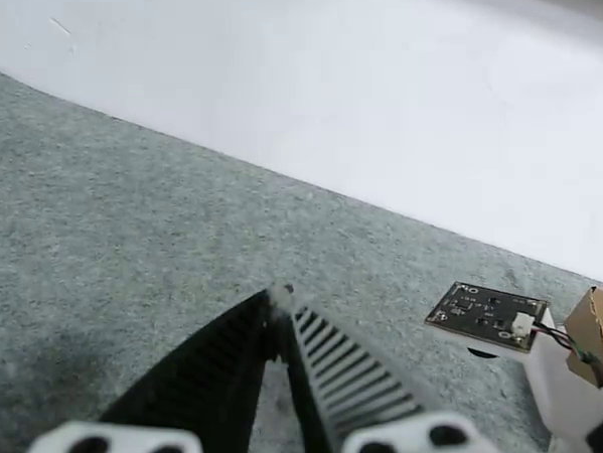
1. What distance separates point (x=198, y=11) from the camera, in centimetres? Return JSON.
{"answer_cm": 44.2}
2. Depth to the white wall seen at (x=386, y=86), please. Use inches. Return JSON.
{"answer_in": 17.3}
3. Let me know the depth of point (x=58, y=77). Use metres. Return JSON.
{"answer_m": 0.506}
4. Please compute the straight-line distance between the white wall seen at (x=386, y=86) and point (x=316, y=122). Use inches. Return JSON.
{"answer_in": 3.1}
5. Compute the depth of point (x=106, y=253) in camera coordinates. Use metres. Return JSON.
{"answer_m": 0.329}
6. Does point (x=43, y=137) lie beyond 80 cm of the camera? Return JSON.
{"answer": false}
